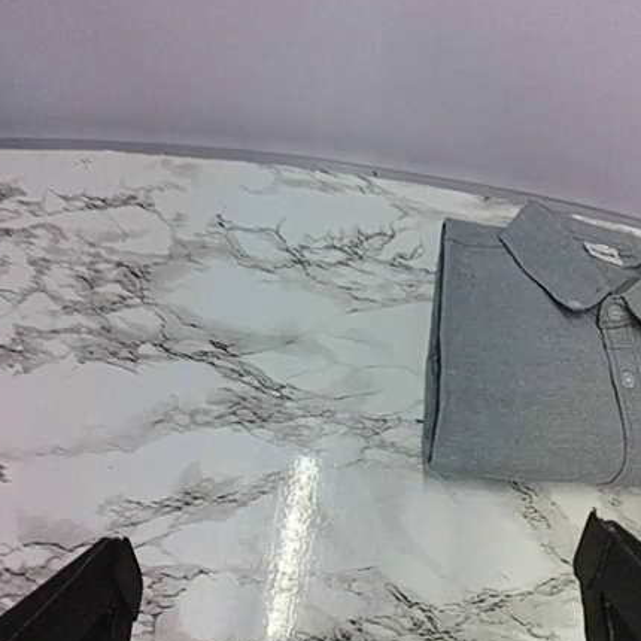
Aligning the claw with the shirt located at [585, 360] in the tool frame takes 0.16m right and 0.08m down.
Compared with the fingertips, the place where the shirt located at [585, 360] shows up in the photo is higher.
